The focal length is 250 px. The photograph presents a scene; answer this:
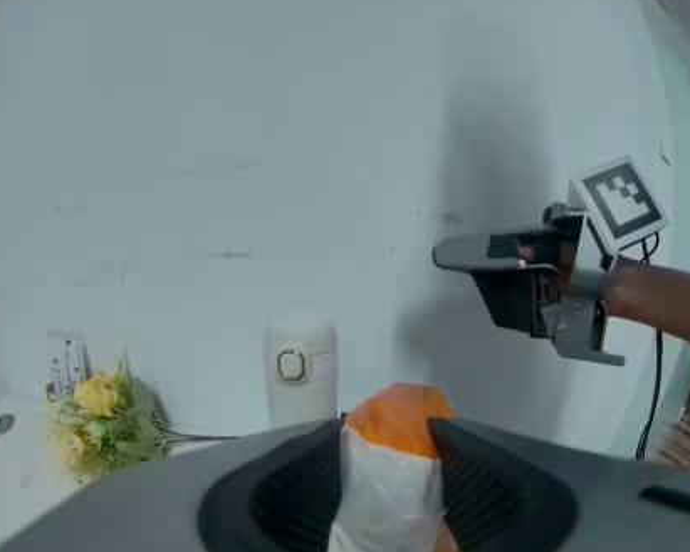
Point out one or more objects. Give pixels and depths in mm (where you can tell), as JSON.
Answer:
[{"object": "white bottle", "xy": [301, 371], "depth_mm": 181}, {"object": "wall socket", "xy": [67, 361]}, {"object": "pack", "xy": [392, 517]}]

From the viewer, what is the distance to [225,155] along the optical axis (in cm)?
27.6

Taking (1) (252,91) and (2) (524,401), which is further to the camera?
(2) (524,401)

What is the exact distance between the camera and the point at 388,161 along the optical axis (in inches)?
11.70

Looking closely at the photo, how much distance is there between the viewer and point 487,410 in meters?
0.354

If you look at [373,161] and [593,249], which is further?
[373,161]

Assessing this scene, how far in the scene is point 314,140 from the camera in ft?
0.935

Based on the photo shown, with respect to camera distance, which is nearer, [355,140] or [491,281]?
[491,281]

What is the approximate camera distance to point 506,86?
0.979 ft

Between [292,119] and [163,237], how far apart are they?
8.03 inches

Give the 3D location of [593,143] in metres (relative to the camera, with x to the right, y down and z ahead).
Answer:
(0.469, -0.277, 0.329)

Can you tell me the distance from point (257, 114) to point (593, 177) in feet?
1.103

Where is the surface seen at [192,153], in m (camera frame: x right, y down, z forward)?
(-0.181, -0.144, 0.270)

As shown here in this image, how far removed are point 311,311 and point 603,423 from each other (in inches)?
32.67

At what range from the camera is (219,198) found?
11.09 inches

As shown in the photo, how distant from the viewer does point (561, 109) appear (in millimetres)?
313

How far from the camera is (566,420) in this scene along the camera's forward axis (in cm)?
38.1

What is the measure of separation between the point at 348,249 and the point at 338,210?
0.047 m
